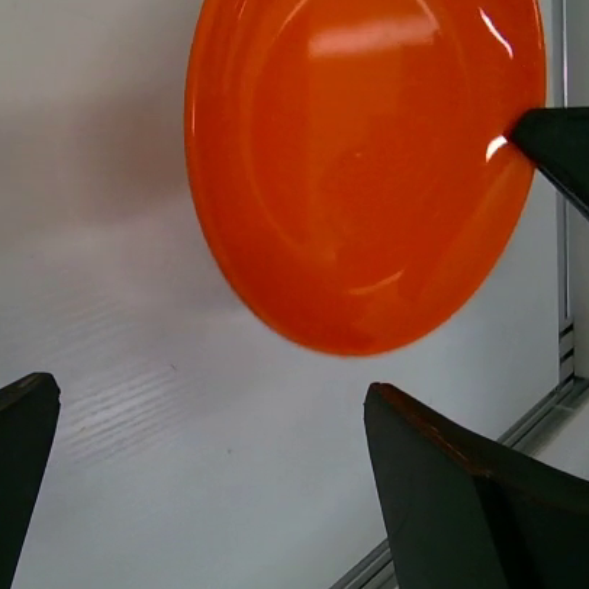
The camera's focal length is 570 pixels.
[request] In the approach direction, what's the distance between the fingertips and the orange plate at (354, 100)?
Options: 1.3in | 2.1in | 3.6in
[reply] 3.6in
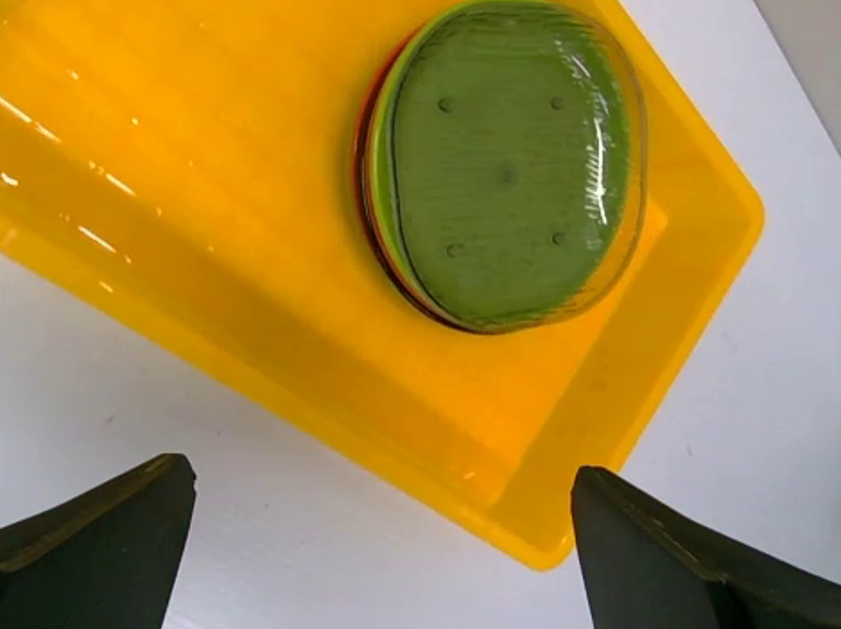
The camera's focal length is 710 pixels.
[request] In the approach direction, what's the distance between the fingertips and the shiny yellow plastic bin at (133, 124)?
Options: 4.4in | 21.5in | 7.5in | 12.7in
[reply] 7.5in
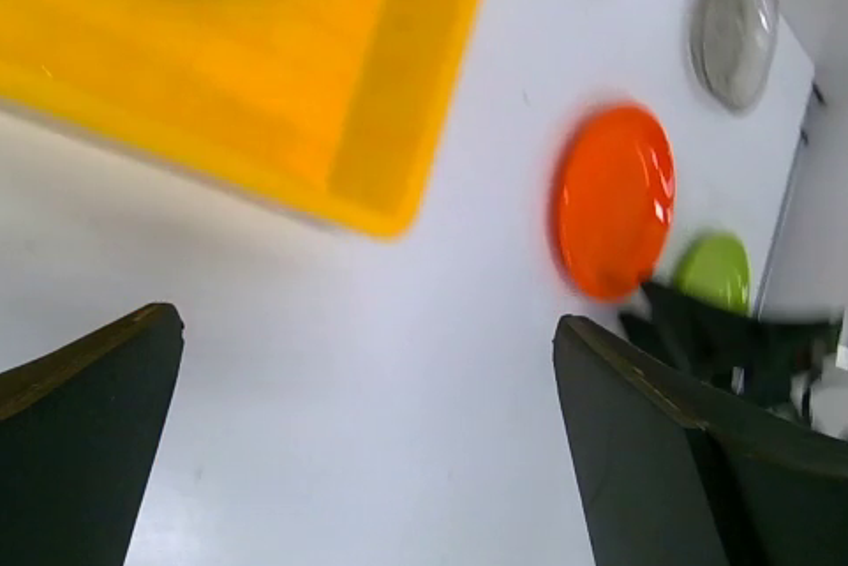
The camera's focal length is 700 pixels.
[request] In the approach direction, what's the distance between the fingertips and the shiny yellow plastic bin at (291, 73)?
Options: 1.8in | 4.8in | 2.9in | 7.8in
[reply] 7.8in
